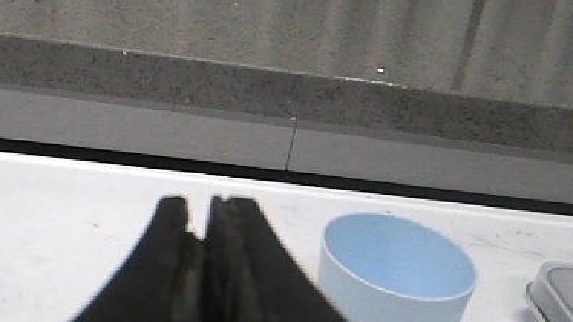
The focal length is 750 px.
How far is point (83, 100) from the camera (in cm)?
58.7
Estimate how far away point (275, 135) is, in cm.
60.6
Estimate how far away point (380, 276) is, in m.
0.411
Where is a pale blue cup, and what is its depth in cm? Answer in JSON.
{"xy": [392, 275], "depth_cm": 41.0}
